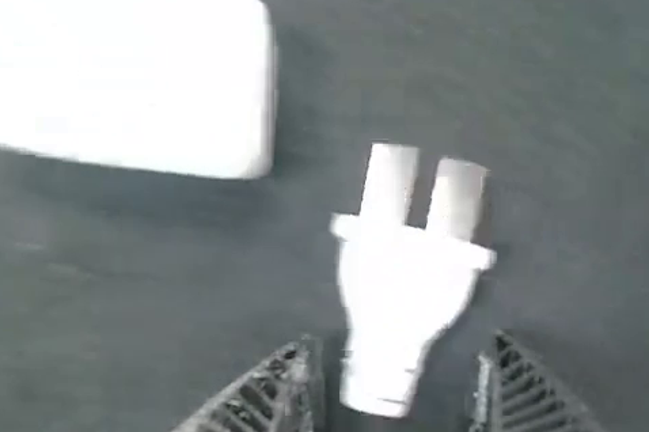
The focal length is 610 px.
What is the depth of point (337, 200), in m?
0.130
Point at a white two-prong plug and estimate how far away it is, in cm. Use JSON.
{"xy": [403, 287], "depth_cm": 12.7}
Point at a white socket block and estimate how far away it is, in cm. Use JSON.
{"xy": [113, 74], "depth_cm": 10.6}
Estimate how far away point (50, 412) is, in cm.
12.8
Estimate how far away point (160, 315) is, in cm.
12.8
